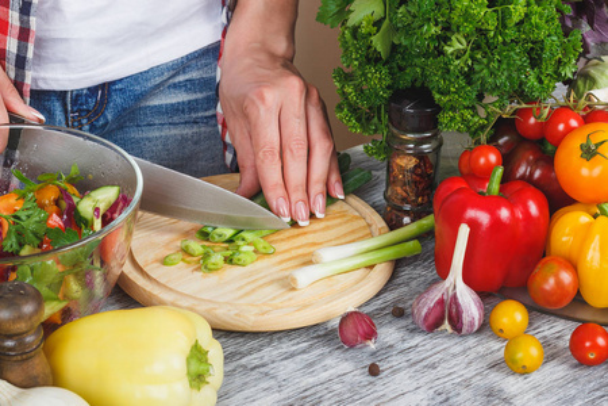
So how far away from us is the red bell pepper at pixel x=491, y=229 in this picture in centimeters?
Along the camera's viewing axis, the red bell pepper at pixel x=491, y=229 is 77.8 centimeters out.

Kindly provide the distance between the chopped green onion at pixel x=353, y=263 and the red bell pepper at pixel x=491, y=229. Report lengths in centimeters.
A straight line from the chopped green onion at pixel x=353, y=263 to the red bell pepper at pixel x=491, y=229 would be 10.5 centimeters long.

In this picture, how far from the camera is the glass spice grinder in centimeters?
The depth of the glass spice grinder is 84.1 centimeters.

